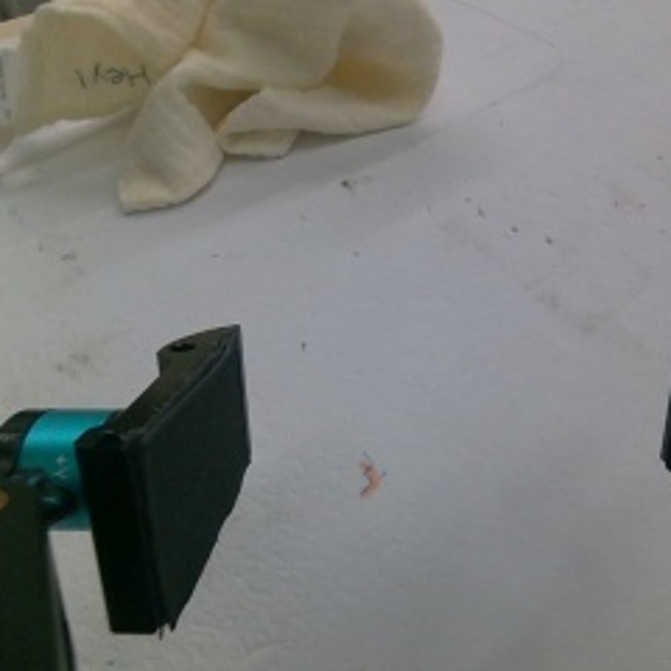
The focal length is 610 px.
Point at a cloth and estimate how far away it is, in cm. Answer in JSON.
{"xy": [236, 85], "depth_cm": 25.2}
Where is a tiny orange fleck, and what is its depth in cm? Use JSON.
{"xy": [373, 479], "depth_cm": 17.6}
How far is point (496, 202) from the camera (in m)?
0.255
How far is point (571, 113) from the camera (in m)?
0.298
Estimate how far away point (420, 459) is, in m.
0.179
